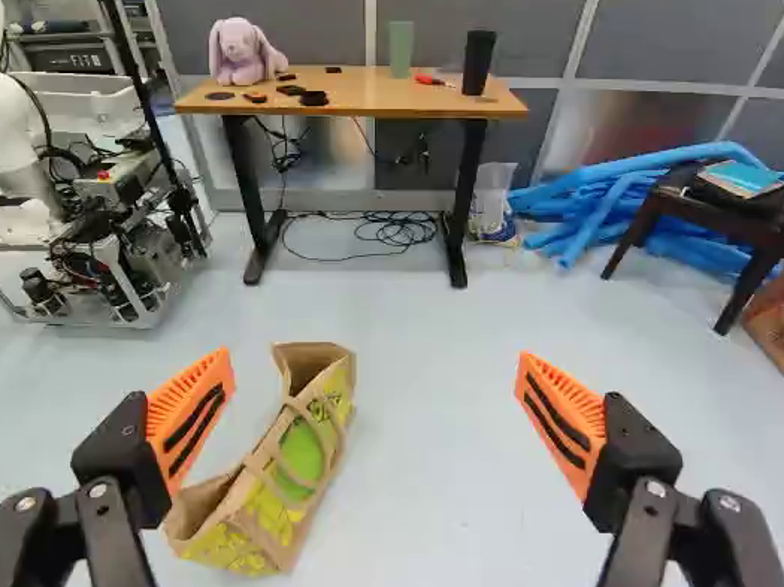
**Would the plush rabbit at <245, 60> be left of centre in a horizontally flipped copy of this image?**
No.

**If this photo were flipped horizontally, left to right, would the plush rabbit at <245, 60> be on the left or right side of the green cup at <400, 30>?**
Right.

